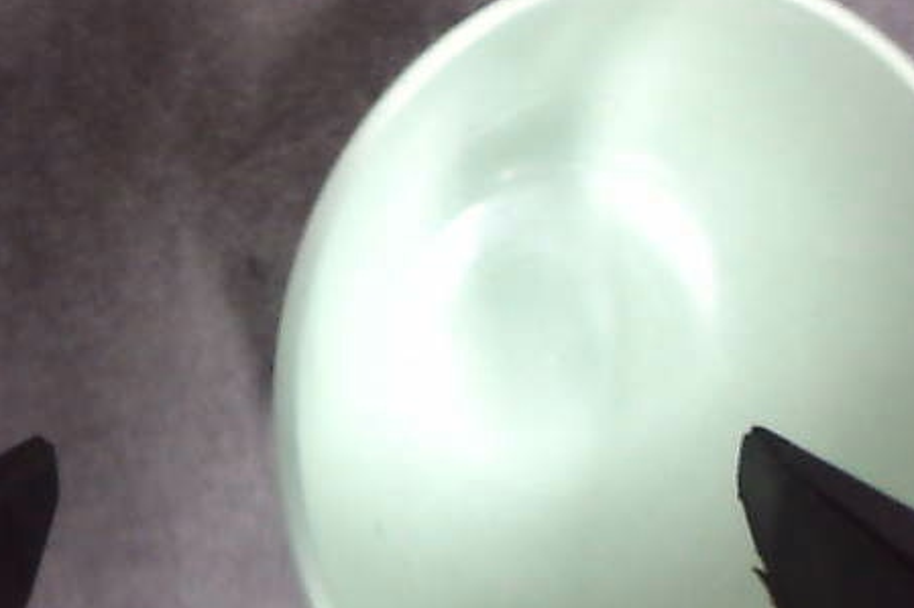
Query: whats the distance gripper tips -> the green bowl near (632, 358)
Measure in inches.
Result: 3.5 inches
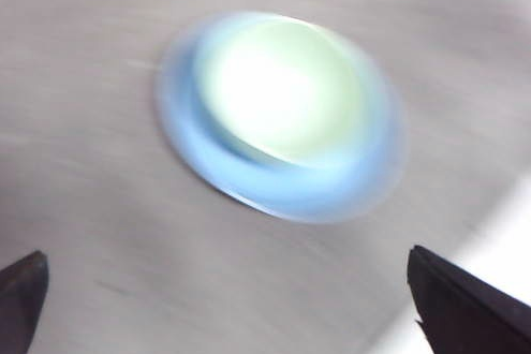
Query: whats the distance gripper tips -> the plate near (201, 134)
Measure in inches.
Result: 10.9 inches
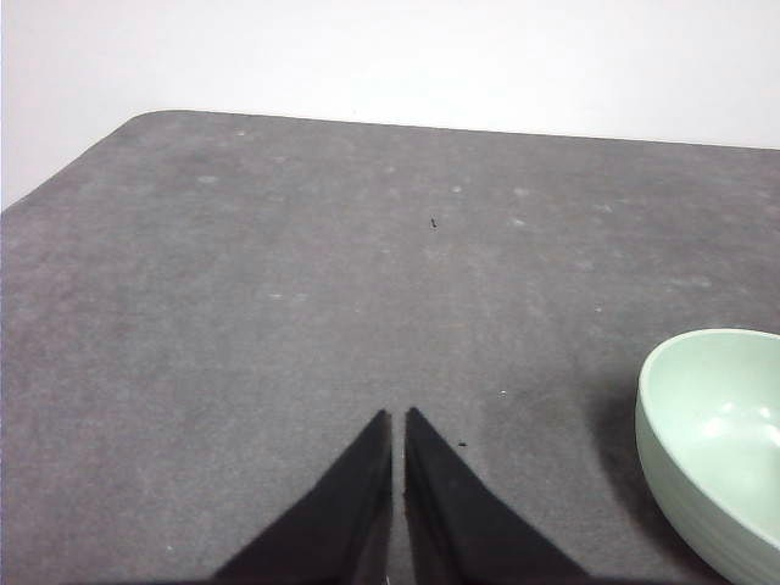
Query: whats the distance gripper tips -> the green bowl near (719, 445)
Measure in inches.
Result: 8.7 inches
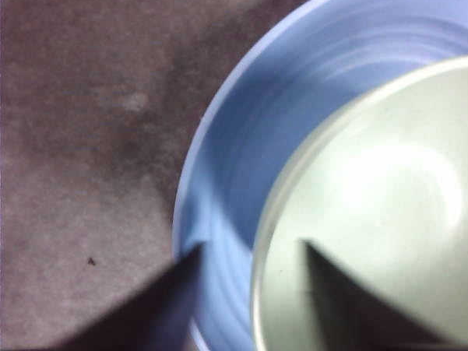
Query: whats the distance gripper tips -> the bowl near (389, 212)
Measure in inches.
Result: 2.7 inches
